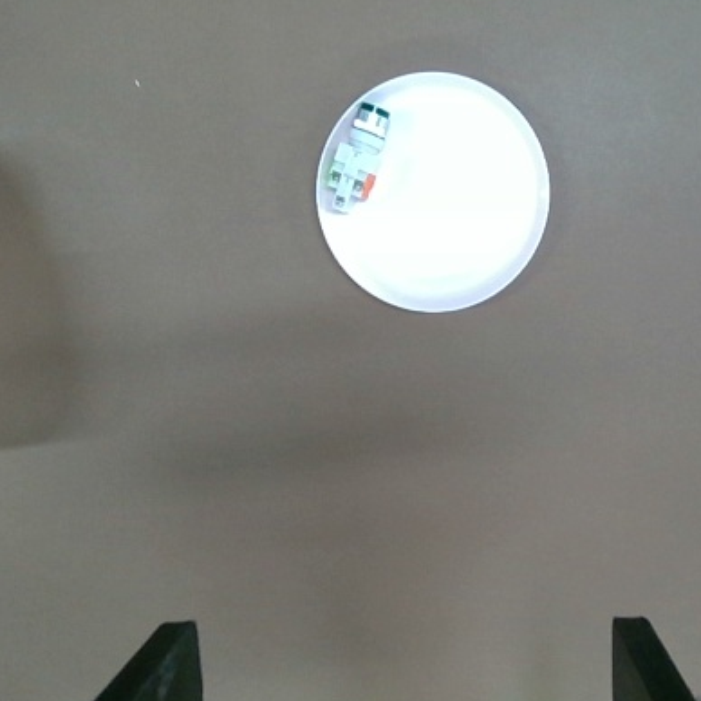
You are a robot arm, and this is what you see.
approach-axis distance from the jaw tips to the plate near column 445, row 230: 42.4 cm
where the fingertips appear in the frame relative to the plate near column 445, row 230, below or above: below
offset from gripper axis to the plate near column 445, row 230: 0.9 cm right; 13.2 cm up
